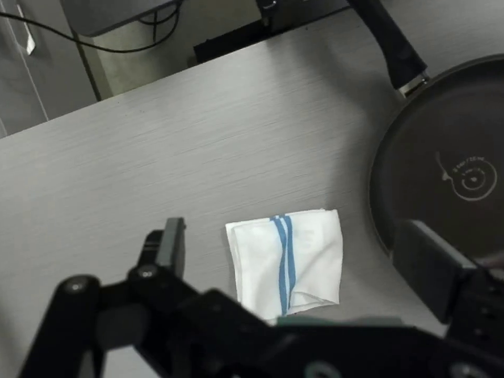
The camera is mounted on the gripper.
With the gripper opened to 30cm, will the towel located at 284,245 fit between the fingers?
yes

